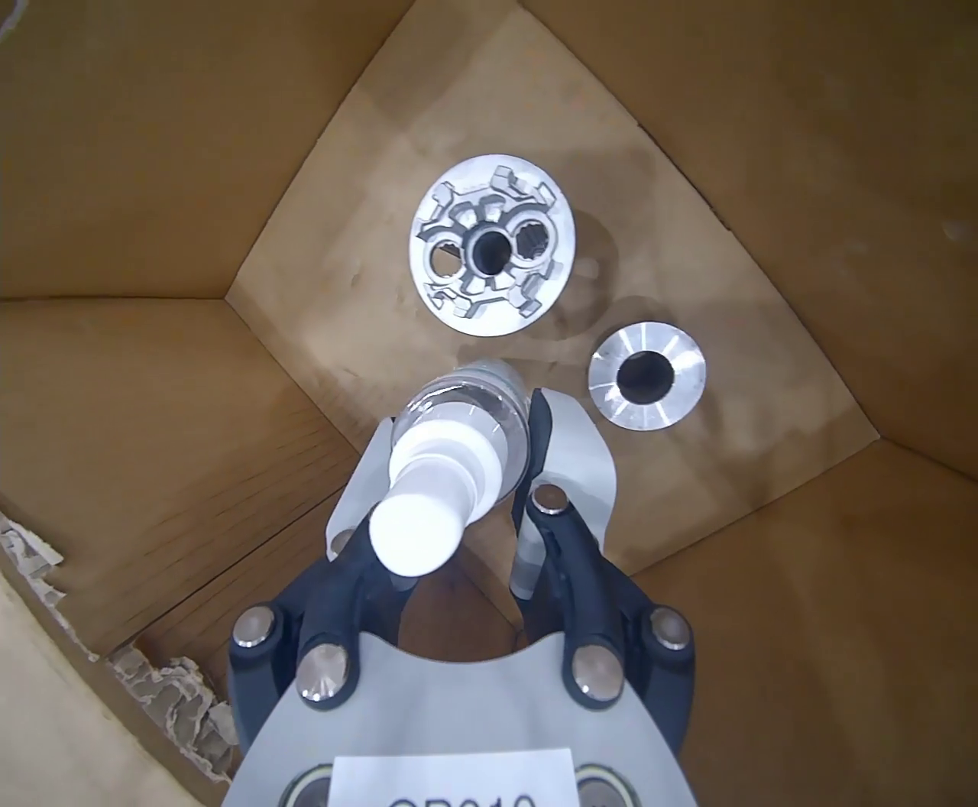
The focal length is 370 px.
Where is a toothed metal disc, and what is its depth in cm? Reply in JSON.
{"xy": [497, 306], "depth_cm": 13.3}
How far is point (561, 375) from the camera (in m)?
0.186
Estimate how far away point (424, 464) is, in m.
0.081
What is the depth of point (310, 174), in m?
0.190
